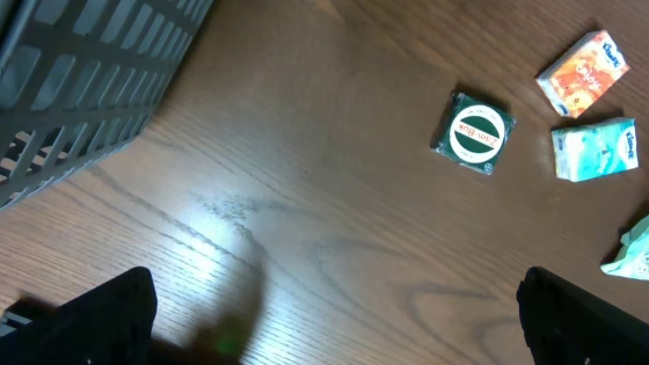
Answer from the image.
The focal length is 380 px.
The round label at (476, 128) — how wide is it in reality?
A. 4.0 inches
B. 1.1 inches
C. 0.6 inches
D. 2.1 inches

D

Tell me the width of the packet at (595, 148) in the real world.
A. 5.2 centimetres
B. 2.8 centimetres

A

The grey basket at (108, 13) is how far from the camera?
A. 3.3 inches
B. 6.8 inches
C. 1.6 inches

B

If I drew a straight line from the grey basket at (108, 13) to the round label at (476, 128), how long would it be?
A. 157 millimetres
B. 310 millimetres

B

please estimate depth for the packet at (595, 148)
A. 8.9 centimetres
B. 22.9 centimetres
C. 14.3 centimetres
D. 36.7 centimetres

D

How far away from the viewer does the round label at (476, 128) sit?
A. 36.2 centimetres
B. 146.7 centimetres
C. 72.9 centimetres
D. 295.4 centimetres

A

